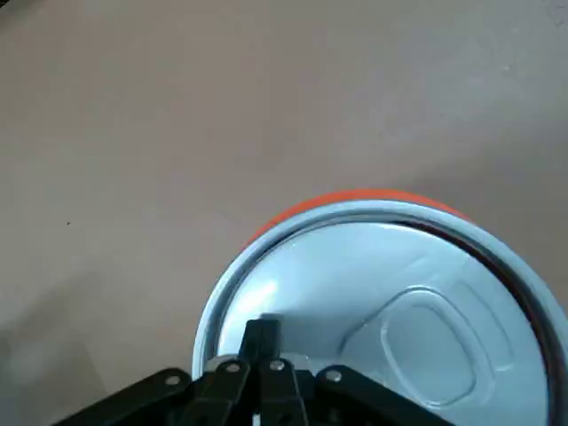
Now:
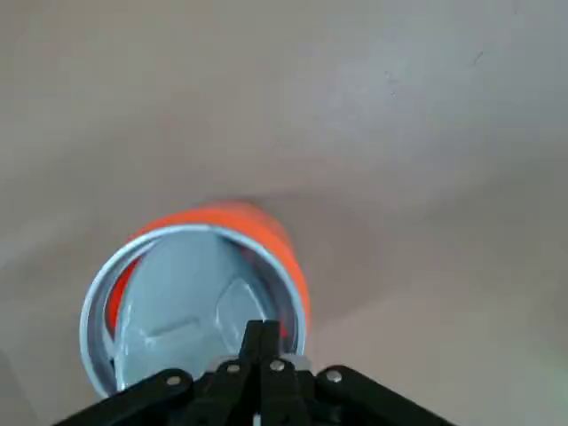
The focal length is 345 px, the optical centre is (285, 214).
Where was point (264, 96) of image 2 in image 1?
[375, 74]
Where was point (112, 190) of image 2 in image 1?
[208, 215]
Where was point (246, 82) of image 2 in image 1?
[350, 62]
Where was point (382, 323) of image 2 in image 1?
out of view
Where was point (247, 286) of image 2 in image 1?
[453, 306]
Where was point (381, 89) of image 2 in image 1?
[537, 31]
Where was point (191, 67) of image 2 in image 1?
[283, 59]
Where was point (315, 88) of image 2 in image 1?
[441, 51]
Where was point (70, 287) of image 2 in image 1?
[172, 335]
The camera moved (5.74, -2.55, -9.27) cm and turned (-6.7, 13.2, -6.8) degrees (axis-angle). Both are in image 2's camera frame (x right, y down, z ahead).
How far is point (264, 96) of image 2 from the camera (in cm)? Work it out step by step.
Match in image 1: (375, 74)
Lens distortion: small
With the camera's turn undone = (375, 74) rotated by (6.7, -13.2, 6.8) degrees = (315, 38)
Parallax in y = 38 - 96 = -58 px
Pixels from centre = 38 - 214 = -176 px
Depth = (focal length · move down - pixels from centre · move ahead) / parallax = (345 · (-2.55) - (-176) · (-9.27)) / (-58) = (-879.75 - 1631.52) / (-58) = -2511.27 / (-58) = 43.3 cm
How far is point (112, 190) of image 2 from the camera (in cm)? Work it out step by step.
Match in image 1: (208, 215)
Lens distortion: small
With the camera's turn undone = (208, 215) rotated by (6.7, -13.2, 6.8) degrees = (120, 158)
Parallax in y = 158 - 190 = -32 px
Pixels from centre = 158 - 214 = -56 px
Depth = (focal length · move down - pixels from centre · move ahead) / parallax = (345 · (-2.55) - (-56) · (-9.27)) / (-32) = (-879.75 - 519.12) / (-32) = -1398.87 / (-32) = 43.7 cm
